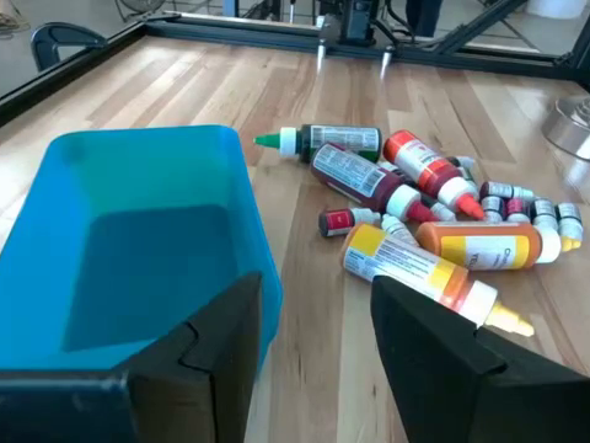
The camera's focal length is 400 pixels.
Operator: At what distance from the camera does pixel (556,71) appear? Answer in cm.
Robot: 68.2 centimetres
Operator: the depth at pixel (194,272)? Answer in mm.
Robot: 276 millimetres
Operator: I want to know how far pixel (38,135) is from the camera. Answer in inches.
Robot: 16.0 inches
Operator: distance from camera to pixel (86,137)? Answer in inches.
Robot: 11.0 inches
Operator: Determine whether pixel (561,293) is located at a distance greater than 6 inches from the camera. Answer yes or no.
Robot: yes
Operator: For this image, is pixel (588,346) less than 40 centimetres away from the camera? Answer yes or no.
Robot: yes
